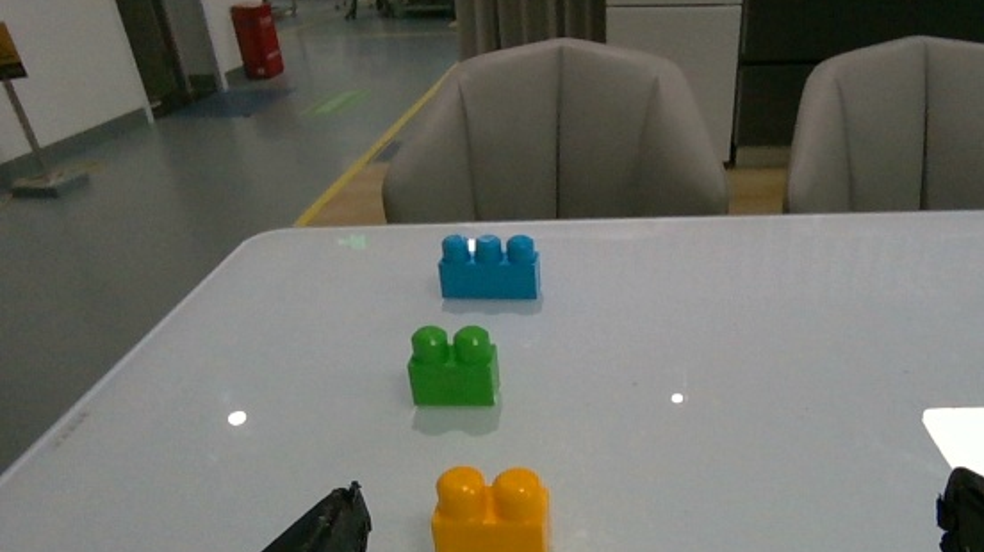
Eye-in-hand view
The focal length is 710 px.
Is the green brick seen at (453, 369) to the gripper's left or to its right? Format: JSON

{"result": "left"}

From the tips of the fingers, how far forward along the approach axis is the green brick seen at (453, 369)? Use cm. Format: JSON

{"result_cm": 36.9}

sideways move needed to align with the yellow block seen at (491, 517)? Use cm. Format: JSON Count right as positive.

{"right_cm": -5.2}

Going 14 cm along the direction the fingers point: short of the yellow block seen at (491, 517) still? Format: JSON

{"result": true}

